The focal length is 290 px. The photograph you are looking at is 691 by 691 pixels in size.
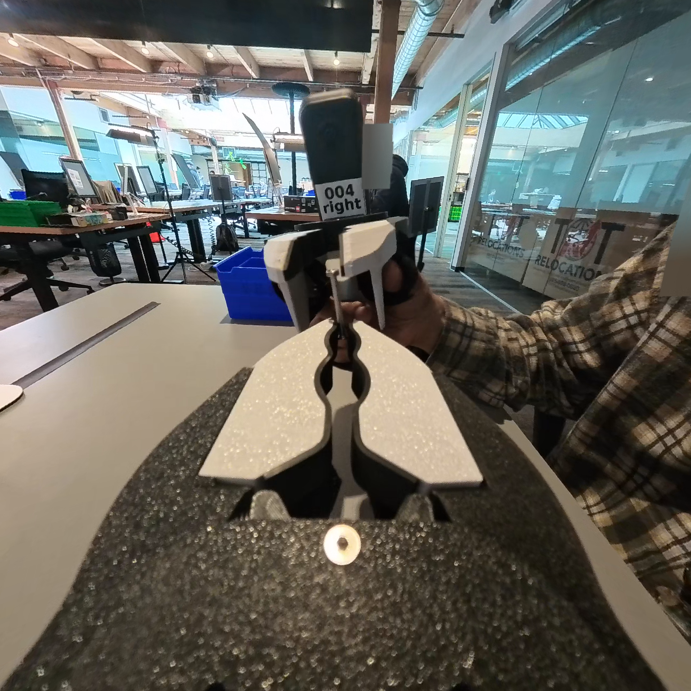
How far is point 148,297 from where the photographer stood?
64.8 cm

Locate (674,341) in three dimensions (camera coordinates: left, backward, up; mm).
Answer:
(-288, -253, 3)

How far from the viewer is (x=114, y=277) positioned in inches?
125.91

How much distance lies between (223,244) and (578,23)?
4.40m

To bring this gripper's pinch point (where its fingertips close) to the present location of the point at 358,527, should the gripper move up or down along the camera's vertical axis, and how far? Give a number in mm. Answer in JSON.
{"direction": "down", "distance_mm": 42}

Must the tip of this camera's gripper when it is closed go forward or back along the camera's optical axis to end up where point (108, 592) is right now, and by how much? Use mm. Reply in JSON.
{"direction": "back", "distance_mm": 97}

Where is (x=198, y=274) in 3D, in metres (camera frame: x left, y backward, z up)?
(1.780, -3.509, 0.856)

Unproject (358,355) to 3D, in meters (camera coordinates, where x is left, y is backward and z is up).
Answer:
(-0.005, -0.102, -0.004)

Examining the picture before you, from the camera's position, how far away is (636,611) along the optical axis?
0.591 feet

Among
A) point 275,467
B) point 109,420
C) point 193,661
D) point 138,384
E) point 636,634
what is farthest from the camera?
point 138,384

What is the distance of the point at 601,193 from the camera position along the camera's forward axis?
6.698ft

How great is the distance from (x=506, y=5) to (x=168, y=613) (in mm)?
4675

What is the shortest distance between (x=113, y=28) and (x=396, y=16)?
10.121 ft

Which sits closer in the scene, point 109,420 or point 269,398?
point 269,398

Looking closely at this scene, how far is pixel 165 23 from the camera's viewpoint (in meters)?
3.12

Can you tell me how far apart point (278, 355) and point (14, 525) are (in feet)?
0.90

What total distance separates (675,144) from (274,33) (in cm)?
374.6

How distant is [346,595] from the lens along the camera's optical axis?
0.04 meters

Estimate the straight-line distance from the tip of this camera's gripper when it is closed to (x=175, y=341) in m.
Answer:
0.43

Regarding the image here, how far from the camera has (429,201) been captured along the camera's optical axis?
5.540 feet

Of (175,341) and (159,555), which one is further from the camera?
(175,341)

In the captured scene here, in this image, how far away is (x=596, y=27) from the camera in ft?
6.70

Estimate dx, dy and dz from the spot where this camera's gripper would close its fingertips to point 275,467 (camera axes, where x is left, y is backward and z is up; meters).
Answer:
(0.015, 0.078, -0.037)

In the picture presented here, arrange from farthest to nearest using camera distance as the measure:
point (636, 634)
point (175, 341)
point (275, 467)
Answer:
point (175, 341) > point (636, 634) > point (275, 467)

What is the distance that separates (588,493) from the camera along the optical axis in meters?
0.32

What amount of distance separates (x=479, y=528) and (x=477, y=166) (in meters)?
4.36
